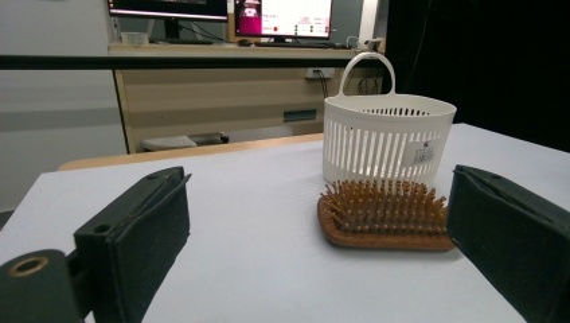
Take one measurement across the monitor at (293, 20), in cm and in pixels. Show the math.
True size ≈ 58.9 cm
Edge pixels: (235, 20), (330, 20)
Size in pixels = 330 - 235 = 95 px
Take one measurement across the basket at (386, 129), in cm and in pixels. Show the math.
True size ≈ 13.8 cm
Edge pixels: (325, 115), (451, 122)
Size in pixels = √((451 - 325)² + (122 - 115)²) = 126 px
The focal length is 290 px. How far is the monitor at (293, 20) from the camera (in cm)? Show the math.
Distance from the camera = focal length · true size / size in pixels = 290 · 58.9 / 95 = 179.8 cm
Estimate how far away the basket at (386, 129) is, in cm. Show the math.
Distance from the camera = focal length · true size / size in pixels = 290 · 13.8 / 126 = 31.8 cm
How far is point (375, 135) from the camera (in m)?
0.304
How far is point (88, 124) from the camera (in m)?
1.228
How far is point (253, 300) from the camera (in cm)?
20.1
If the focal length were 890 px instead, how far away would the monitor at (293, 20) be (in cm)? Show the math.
Distance from the camera = focal length · true size / size in pixels = 890 · 58.9 / 95 = 551.8 cm
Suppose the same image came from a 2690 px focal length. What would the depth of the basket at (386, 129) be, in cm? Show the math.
Distance from the camera = focal length · true size / size in pixels = 2690 · 13.8 / 126 = 294.6 cm
